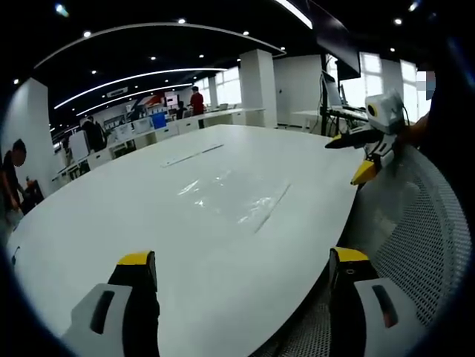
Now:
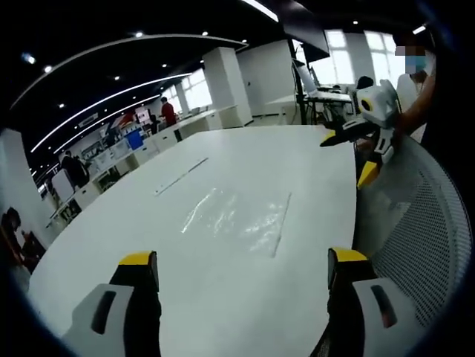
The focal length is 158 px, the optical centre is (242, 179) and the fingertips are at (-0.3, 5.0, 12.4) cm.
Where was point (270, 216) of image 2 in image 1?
[263, 198]
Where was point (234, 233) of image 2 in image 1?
[227, 208]
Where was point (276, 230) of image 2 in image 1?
[266, 210]
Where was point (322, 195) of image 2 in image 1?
[319, 191]
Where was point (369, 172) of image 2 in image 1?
[366, 169]
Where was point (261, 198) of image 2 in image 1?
[261, 183]
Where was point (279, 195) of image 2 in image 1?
[278, 182]
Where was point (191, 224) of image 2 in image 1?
[186, 194]
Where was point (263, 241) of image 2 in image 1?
[251, 218]
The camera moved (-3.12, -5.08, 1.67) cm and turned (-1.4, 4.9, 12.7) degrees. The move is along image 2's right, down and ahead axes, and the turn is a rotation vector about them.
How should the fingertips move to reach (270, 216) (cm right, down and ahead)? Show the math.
Match in image 1: (263, 198)
Lens distortion: small
With the camera's turn undone = (263, 198) rotated by (1.4, -4.9, -12.7) degrees = (253, 190)
Shift in y = 190 - 216 = -26 px
Pixels from centre = 190 - 179 = 11 px
Depth = (focal length * move down - pixels from centre * move ahead) / shift = (158 * (-5.08) - 11 * 1.67) / (-26) = (-802.64 - 18.37) / (-26) = -821.01 / (-26) = 31.6 cm
Right of the camera ≈ 5.8 cm
Down from the camera ≈ 7.7 cm
From the fingertips = (right, down, depth) - fingertips = (5.8, 7.7, 31.6) - (-0.3, 5.0, 12.4) = (6.1, 2.7, 19.2) cm
Between the fingers? no
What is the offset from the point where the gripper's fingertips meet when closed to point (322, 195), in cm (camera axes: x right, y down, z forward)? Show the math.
Match in image 1: (319, 191)
Lens distortion: too large to triangulate
Estimated depth ≈ 31.6 cm
Right of the camera ≈ 17.7 cm
Down from the camera ≈ 3.6 cm
From the fingertips = (right, down, depth) - fingertips = (17.7, 3.6, 31.6) - (-0.3, 5.0, 12.4) = (18.0, -1.4, 19.2) cm
Between the fingers? no
